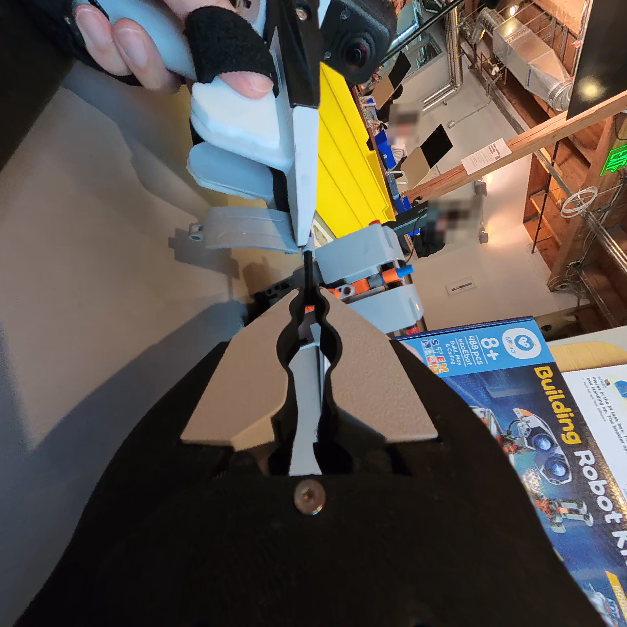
<question>How far does the spot at pixel (254, 242) lie from the point of view of this shot, in cm? A rough figure will do.</question>
<answer>Roughly 14 cm.</answer>
<question>Taking 4 cm as the threshold, is the spot at pixel (260, 453) beyond it from the camera? True or false?</question>
<answer>True.</answer>
<question>I want to know how far the spot at pixel (328, 109) is from the camera. Answer in cm. A rough figure will do.</question>
<answer>Roughly 29 cm.</answer>
<question>What's the z-distance of the spot at pixel (221, 506) from the camera, in cm? A rough figure will do.</question>
<answer>Roughly 5 cm.</answer>
<question>How far is the spot at pixel (393, 426) from where the picture was taken, in cm? A rough figure will do.</question>
<answer>Roughly 7 cm.</answer>
<question>Check whether the spot at pixel (210, 223) lies at a greater depth than the spot at pixel (121, 431). True or false?</question>
<answer>True.</answer>
